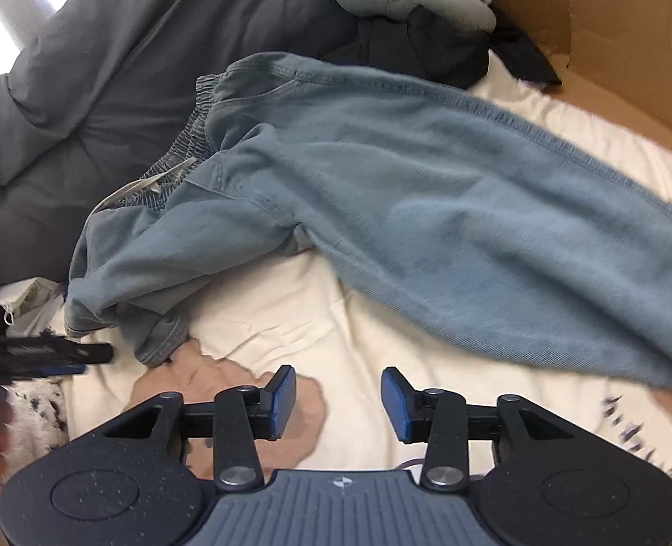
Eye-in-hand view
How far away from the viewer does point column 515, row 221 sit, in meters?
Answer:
0.243
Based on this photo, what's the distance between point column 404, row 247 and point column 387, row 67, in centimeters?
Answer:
26.0
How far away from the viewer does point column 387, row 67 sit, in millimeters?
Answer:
374
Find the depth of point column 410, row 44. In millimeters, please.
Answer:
359
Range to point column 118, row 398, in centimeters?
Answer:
29.5
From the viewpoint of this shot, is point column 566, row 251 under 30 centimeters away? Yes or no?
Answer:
Yes
